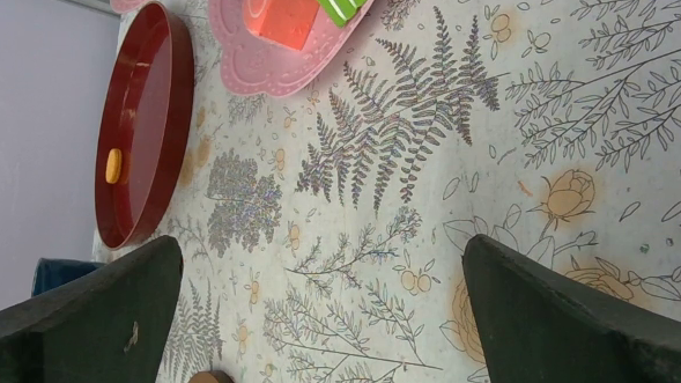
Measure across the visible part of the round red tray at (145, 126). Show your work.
True size ≈ 28.6 cm
Edge pixels: (121, 245), (167, 13)
Size in the image = √((167 − 121)² + (245 − 13)²) = 237 px
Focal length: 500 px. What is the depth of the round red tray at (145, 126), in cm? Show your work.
Distance = focal length × true size ÷ size in the image = 500 × 28.6 ÷ 237 = 60.3 cm
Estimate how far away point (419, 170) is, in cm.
24.7
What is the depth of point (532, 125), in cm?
20.1
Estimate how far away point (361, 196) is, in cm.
27.9
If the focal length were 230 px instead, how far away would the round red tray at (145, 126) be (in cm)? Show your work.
Distance = focal length × true size ÷ size in the image = 230 × 28.6 ÷ 237 = 27.8 cm
